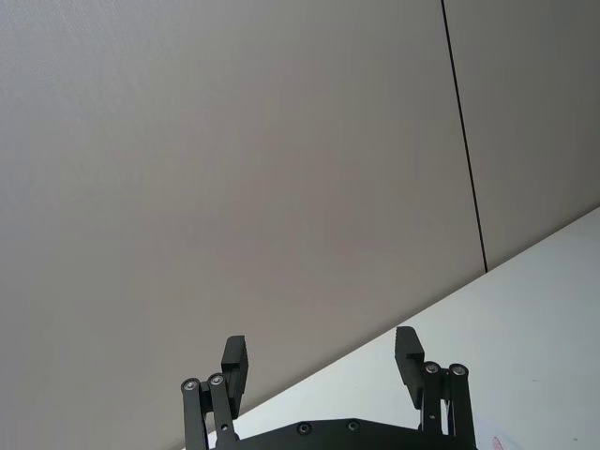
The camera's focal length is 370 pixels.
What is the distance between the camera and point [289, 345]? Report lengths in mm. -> Around 426 mm.
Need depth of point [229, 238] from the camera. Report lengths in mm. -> Around 379 mm.
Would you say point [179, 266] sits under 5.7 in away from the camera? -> No.
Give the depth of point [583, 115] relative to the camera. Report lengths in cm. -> Around 56.6 cm.
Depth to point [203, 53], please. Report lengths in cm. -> Around 34.2 cm.
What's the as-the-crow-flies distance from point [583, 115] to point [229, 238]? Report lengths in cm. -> Around 57.3 cm.
